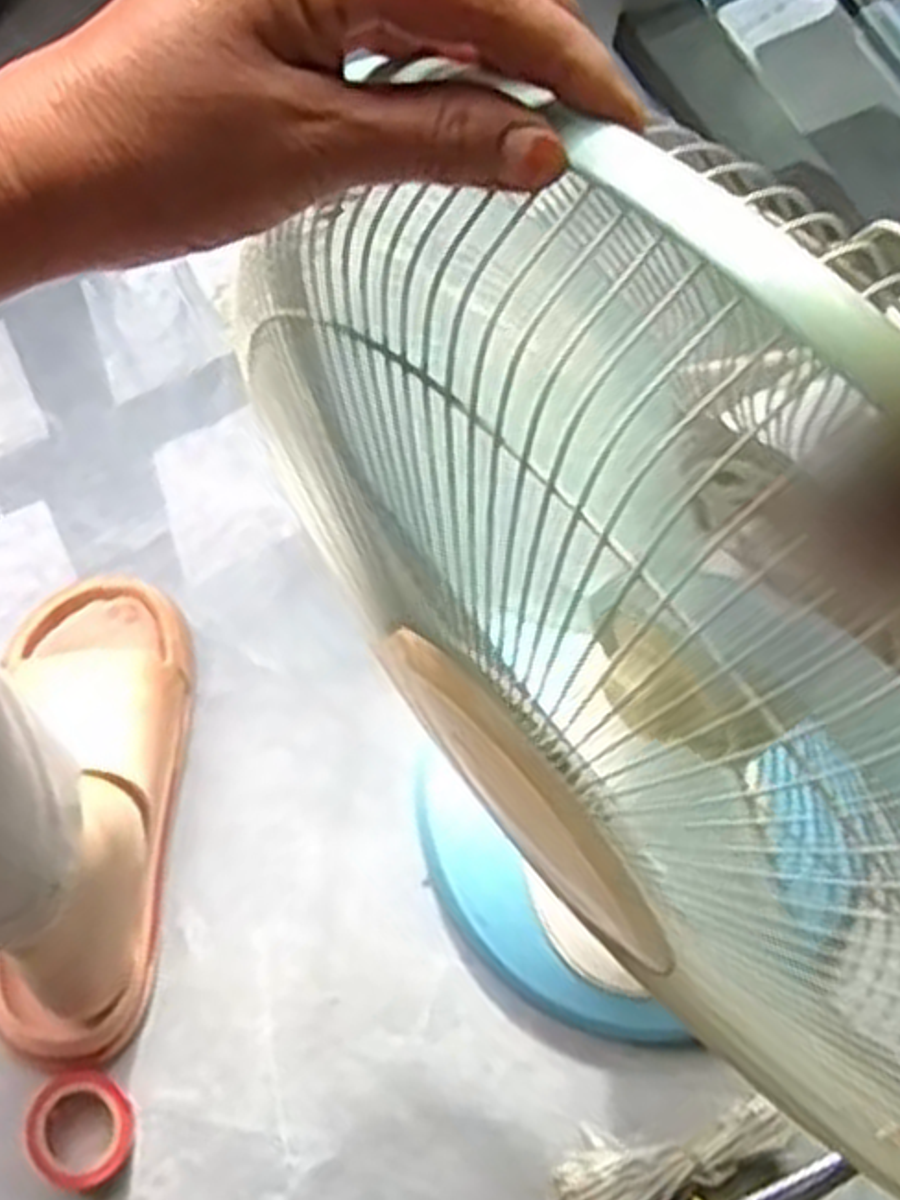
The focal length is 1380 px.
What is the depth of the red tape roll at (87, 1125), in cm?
72.5
